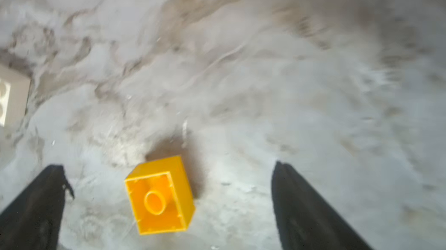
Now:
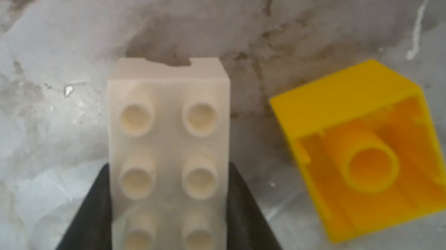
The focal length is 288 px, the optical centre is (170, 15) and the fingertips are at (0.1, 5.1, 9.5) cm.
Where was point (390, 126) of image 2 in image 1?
[161, 186]
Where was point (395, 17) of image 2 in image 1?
[174, 126]
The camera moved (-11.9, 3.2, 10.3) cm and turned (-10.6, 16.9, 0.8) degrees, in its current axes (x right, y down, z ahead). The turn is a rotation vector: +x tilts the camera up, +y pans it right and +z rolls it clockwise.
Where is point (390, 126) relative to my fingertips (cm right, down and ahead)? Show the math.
In image 1: (161, 186)
Lens distortion: small
Without the rotation = (161, 186) rotated by (10.6, -16.9, -0.8) degrees = (79, 127)
Shift in x = 79 - 390 = -311 px
Pixels from centre = 79 - 170 = -91 px
Depth = (focal length * move right - pixels from centre * move ahead) / shift = (288 * (-11.9) - (-91) * 10.3) / (-311) = (-3427.2 - (-937.3)) / (-311) = -2489.9 / (-311) = 8.0 cm
Right of the camera: about 6.2 cm
Down from the camera: about 2.9 cm
From the fingertips = (right, down, depth) - fingertips = (6.2, 2.9, 8.0) - (0.1, 5.1, 9.5) = (6.1, -2.2, -1.5) cm
If I closed now, would that point be between the fingertips? no
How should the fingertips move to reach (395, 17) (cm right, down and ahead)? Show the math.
In image 1: (174, 126)
Lens distortion: small
Without the rotation = (174, 126) rotated by (10.6, -16.9, -0.8) degrees = (90, 71)
Shift in x = 90 - 395 = -305 px
Pixels from centre = 90 - 170 = -80 px
Depth = (focal length * move right - pixels from centre * move ahead) / shift = (288 * (-11.9) - (-80) * 10.3) / (-305) = (-3427.2 - (-824)) / (-305) = -2603.2 / (-305) = 8.5 cm
Right of the camera = (x - centre x) * depth / focal length = (395 - 170) * 8.5 / 288 = 6.6 cm
Down from the camera = (y - centre y) * depth / focal length = (17 - 15) * 8.5 / 288 = 0.1 cm
From the fingertips = (right, down, depth) - fingertips = (6.6, 0.1, 8.5) - (0.1, 5.1, 9.5) = (6.5, -5.0, -1.0) cm
If I closed now, would that point be between the fingertips? no
